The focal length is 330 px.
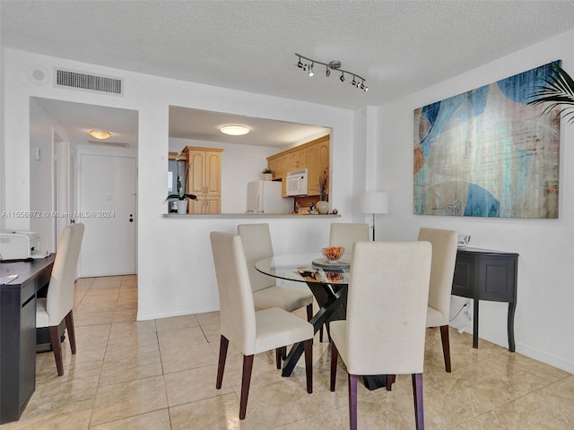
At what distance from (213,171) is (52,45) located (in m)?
3.31

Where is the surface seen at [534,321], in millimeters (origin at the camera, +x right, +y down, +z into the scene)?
(1946, 837, 2609)

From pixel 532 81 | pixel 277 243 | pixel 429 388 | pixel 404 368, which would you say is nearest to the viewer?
pixel 404 368

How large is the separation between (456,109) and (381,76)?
79cm

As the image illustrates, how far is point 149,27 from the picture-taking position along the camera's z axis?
2439mm

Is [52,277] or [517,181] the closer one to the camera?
[52,277]

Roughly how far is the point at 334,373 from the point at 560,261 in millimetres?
1897

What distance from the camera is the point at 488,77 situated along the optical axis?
294cm

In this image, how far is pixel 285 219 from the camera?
13.4ft

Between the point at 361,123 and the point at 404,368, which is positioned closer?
the point at 404,368

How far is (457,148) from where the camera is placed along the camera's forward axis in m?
3.19

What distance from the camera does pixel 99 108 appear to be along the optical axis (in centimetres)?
328

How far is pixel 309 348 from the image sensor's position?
195cm

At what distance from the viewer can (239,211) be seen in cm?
661

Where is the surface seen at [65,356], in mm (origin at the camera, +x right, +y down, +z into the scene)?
(-1666, 1071, 2496)

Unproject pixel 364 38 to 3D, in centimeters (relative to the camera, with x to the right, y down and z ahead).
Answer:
(60, -136, 255)

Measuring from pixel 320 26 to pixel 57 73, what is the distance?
2.39m

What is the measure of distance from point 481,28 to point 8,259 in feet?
12.6

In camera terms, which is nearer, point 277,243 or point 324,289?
point 324,289

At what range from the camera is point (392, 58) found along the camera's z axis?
2.90 m

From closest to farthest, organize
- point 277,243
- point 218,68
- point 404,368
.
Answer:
point 404,368 → point 218,68 → point 277,243

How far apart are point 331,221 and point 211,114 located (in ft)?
6.78

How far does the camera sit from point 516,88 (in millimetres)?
2719
